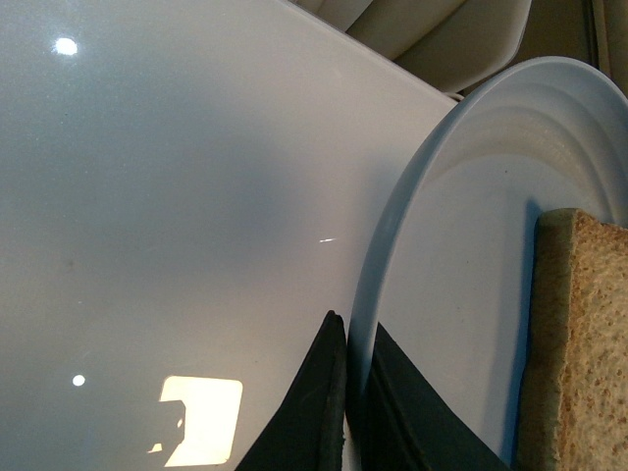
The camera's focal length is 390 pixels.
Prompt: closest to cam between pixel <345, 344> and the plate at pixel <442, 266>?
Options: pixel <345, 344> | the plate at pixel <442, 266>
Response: pixel <345, 344>

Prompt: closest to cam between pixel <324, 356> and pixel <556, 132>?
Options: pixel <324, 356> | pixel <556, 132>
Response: pixel <324, 356>

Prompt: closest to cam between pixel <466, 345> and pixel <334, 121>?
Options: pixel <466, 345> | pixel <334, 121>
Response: pixel <466, 345>

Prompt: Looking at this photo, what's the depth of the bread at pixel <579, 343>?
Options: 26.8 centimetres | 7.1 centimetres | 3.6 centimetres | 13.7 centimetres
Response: 13.7 centimetres

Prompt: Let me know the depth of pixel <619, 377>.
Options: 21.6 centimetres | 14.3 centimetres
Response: 14.3 centimetres

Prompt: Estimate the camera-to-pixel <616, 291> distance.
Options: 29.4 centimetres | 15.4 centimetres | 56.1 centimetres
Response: 15.4 centimetres

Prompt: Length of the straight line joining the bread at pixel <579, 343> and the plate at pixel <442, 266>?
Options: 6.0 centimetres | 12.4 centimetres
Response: 6.0 centimetres

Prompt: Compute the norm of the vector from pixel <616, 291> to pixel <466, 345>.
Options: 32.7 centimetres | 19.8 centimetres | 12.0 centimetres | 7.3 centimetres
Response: 7.3 centimetres

